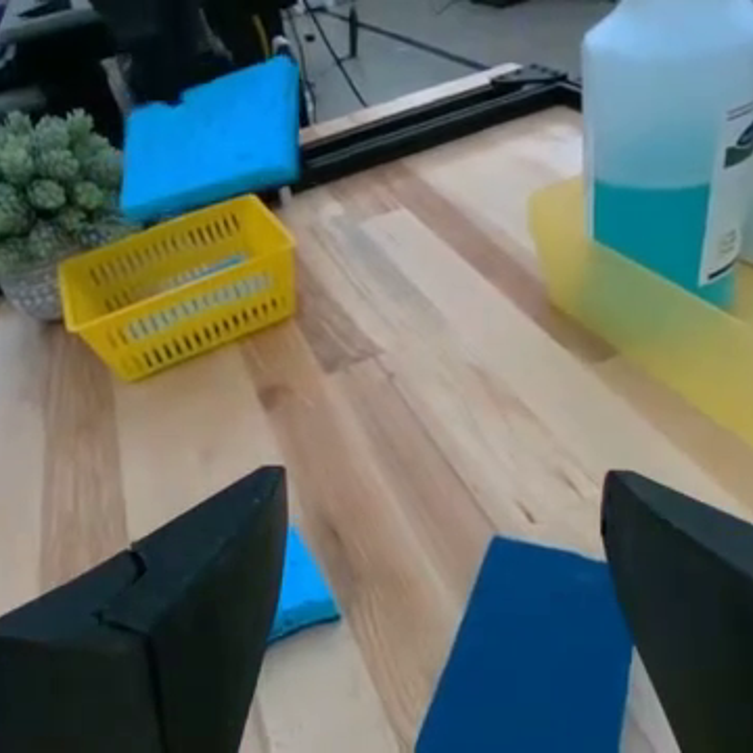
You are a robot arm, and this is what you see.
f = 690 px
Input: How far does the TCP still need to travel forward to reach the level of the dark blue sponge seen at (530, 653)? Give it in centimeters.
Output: 10.2 centimeters
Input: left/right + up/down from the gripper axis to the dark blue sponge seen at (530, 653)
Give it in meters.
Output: right: 0.042 meters; down: 0.125 meters
